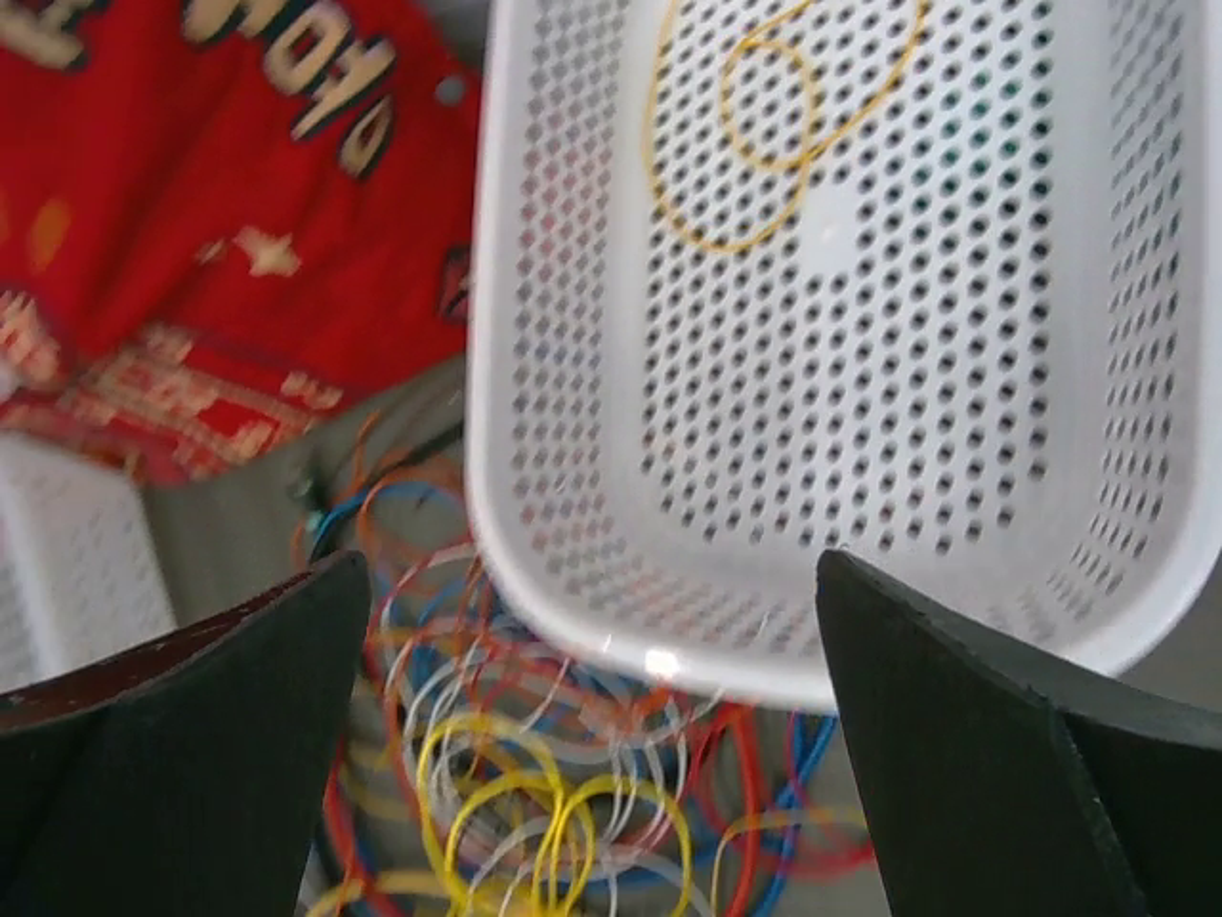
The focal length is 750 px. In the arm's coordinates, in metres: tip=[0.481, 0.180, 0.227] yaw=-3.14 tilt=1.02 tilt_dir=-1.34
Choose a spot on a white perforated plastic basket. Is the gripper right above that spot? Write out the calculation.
White perforated plastic basket: at (951, 381)
Going straight down, the gripper lands at: (746, 555)
Error right in the image ~ 0.083 m
Error up in the image ~ 0.069 m
Image right, in the arm's axes = (cos(yaw), sin(yaw)) = (cos(-3.14), sin(-3.14)) = (-1.000, -0.002)
Image up, in the arm's axes = (-sin(yaw), cos(yaw)) = (0.002, -1.000)
Move = error right * image right + error up * image up = 0.083 * (-1.000, -0.002) + 0.069 * (0.002, -1.000) = (-0.083, -0.069) m
Goal = tip + move = (0.481, 0.180) + (-0.083, -0.069) = (0.398, 0.111) m
Distance to move = sqrt((-0.083)**2 + (-0.069)**2) = 0.108 m
Lined up (within 0.02 m)? 0.108 >= 0.02, so no
